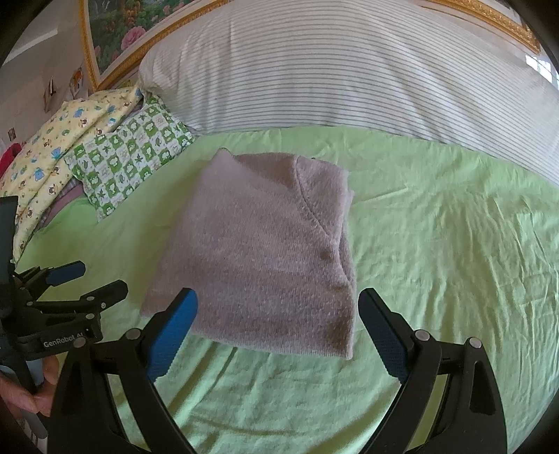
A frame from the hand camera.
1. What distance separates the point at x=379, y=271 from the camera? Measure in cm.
23 cm
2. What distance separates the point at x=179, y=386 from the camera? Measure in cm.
16 cm
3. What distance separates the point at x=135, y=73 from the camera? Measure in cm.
59 cm
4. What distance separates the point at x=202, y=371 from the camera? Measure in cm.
18 cm
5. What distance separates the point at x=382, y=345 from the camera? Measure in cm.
8 cm
